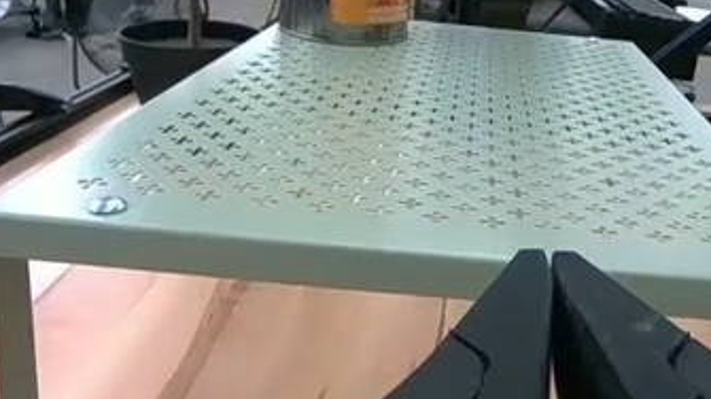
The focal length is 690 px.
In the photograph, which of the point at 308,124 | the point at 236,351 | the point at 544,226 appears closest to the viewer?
the point at 544,226

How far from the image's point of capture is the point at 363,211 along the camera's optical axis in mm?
200

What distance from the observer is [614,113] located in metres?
0.28

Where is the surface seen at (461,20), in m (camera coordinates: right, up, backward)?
(0.110, 0.186, -0.699)

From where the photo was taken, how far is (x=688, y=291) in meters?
0.17

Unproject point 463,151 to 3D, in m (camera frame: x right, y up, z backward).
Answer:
(0.039, 0.017, -0.243)

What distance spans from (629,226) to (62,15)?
3.96 metres

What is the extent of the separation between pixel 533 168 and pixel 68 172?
0.14 m

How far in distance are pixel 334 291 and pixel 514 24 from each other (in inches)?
16.19

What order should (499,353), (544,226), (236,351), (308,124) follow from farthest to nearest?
(236,351) > (308,124) > (544,226) > (499,353)

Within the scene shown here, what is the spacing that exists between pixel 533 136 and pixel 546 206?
63 millimetres

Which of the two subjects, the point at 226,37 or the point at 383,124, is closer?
the point at 383,124

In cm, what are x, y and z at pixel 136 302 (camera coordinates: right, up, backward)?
(-11.5, -5.5, -40.3)

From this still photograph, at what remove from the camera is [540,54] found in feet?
1.24

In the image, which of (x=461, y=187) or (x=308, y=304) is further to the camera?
(x=308, y=304)

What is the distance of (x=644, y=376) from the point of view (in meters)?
0.06

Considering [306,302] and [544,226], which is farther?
[306,302]

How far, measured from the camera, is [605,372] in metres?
0.07

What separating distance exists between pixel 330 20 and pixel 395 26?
3.8 centimetres

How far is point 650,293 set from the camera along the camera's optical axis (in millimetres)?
169

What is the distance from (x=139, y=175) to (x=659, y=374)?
0.18 meters

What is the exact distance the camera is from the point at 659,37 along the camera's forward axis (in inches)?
34.35

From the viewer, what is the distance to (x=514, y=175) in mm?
226
